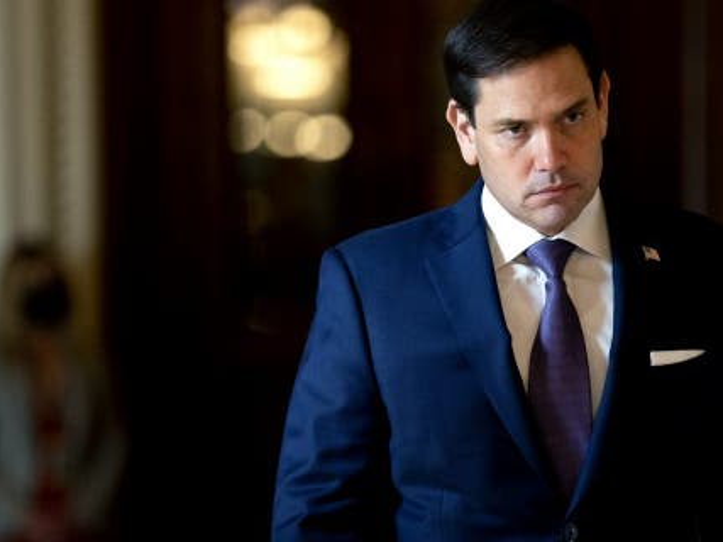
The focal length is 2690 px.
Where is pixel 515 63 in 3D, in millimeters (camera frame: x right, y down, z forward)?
(174, -234, 3034)

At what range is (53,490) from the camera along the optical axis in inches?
359

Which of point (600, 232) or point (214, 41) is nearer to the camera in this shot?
point (600, 232)

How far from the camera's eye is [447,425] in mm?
3205

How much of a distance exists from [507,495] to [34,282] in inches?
231

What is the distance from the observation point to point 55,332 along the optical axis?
9.12 metres

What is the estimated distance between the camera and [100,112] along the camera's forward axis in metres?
9.45

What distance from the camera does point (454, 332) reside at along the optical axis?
10.6 feet

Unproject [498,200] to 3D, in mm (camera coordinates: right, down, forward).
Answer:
(166, -85, 3249)

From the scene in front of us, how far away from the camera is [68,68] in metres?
9.32

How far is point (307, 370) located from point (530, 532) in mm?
419

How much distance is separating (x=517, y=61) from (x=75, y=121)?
21.0 ft

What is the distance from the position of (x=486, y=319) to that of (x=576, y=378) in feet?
0.42

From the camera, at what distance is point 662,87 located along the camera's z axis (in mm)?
10107

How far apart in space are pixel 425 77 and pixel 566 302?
6.71 meters

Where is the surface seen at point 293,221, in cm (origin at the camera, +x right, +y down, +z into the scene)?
(-25, -18, 989)

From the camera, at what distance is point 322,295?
3461mm

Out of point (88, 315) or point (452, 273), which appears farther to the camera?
point (88, 315)

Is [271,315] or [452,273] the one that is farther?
[271,315]

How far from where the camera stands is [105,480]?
921cm

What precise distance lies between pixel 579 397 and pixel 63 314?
6.05 m
